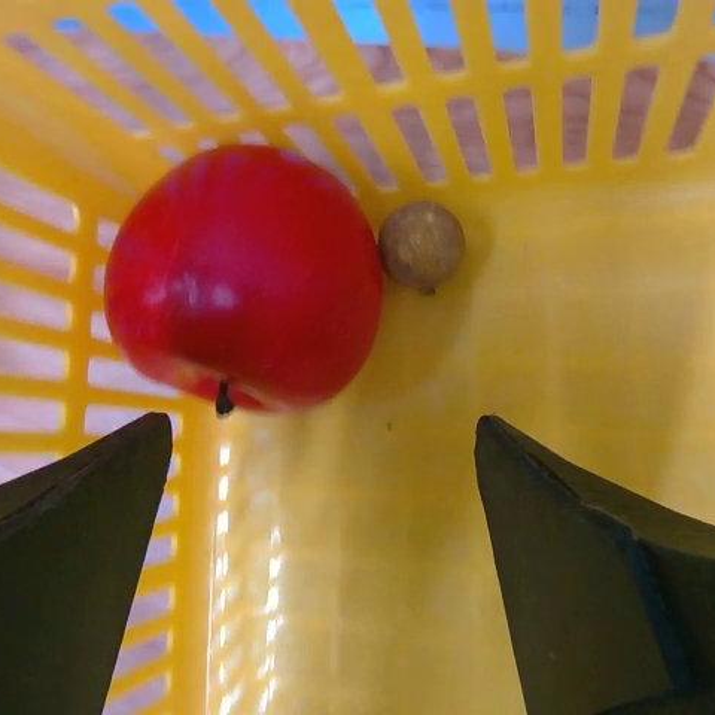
Q: If the image were wrongly displayed as its mirror image, which way would one look from the red fruit at (246, 279) to find the small tan round fruit at (420, 237), left or right?
A: left
Q: Using pixel coordinates with the origin at the top-left corner, does the red fruit at (246, 279) have a smaller x value than the small tan round fruit at (420, 237)?
A: yes
